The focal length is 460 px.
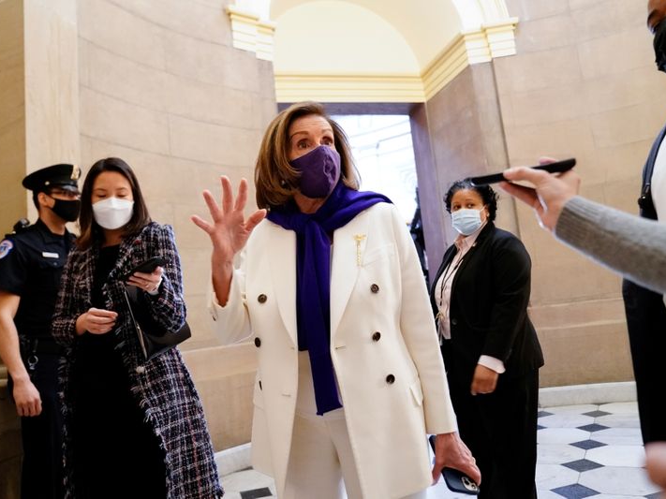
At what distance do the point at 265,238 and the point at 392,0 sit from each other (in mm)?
6849

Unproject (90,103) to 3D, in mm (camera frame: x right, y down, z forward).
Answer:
(-2086, -1257, 4049)

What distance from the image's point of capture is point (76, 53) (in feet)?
12.7

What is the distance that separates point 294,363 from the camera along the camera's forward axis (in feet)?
4.92

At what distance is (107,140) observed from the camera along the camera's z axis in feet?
13.5

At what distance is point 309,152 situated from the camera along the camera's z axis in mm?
1658

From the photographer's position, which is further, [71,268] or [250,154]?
[250,154]

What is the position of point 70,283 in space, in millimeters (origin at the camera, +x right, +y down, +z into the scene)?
(-1236, 159, 2222)

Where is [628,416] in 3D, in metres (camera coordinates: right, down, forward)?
(2.95, 1.67, 4.56)

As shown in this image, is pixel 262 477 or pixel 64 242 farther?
pixel 262 477

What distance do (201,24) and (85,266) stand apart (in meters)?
3.72

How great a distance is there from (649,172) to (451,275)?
1.46 metres

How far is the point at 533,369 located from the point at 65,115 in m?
3.74

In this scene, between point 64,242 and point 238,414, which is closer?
point 64,242

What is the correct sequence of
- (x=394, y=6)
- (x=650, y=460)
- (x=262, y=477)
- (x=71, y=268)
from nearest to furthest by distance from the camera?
(x=650, y=460)
(x=71, y=268)
(x=262, y=477)
(x=394, y=6)

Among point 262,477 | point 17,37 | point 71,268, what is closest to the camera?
point 71,268

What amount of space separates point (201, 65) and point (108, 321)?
3.74 meters

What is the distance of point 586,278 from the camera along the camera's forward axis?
5.62 meters

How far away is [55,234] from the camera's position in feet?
9.18

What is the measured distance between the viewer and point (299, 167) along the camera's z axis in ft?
5.47

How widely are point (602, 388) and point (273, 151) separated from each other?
5204 mm

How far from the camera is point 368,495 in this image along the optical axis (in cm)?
137

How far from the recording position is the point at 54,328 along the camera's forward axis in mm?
2105
